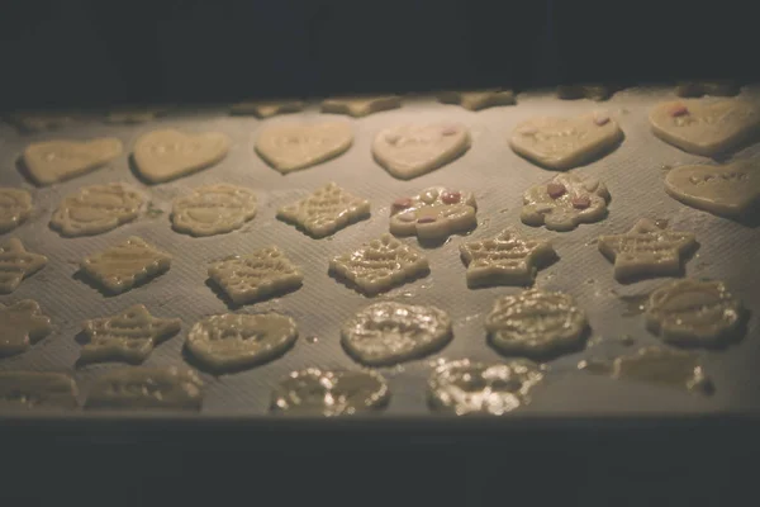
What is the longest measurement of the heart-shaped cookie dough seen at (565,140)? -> 0.069 m
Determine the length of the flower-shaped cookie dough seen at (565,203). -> 0.050 m
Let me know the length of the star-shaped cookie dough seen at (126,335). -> 0.053 m
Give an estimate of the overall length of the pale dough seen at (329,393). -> 0.057 m
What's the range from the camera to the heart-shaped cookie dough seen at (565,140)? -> 0.848 m
